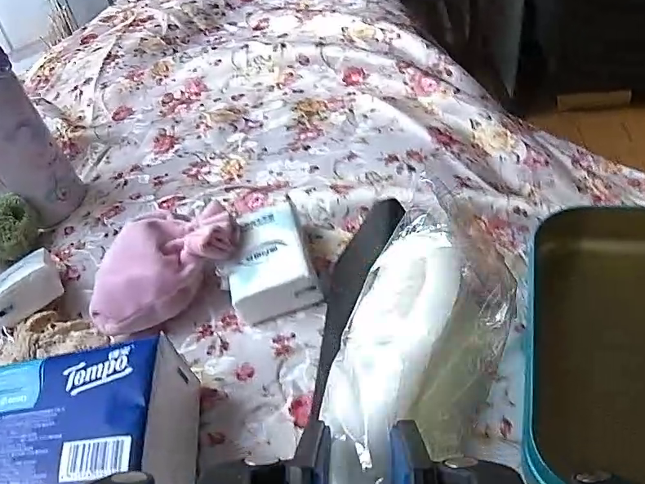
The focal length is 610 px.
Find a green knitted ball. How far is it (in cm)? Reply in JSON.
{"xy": [5, 229], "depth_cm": 45.0}
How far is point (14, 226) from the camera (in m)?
0.452
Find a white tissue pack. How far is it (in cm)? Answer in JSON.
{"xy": [273, 280], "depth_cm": 35.0}
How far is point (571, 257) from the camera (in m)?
0.367
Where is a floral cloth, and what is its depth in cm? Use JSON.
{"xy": [236, 88], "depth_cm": 57.4}
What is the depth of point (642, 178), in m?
0.548
